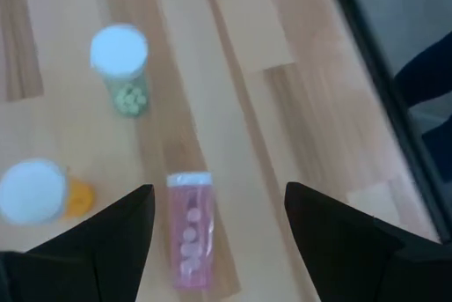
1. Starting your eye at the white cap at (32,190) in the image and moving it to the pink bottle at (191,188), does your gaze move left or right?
Right
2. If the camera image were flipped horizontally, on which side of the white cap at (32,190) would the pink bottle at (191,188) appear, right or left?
Left
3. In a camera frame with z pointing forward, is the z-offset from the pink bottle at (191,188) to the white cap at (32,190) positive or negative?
Negative
